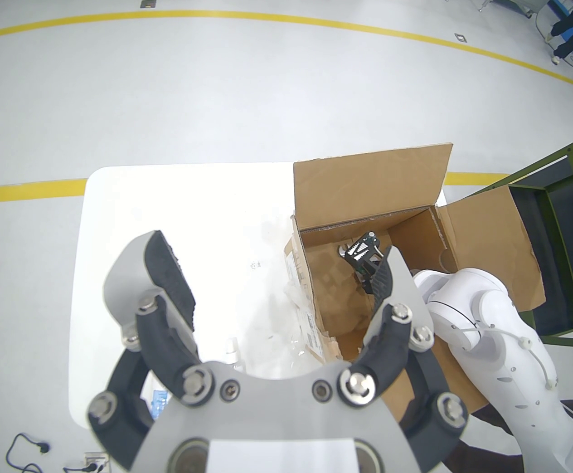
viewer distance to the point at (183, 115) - 1334 millimetres
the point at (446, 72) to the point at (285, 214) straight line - 2298 millimetres
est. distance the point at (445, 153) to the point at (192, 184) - 556 millimetres
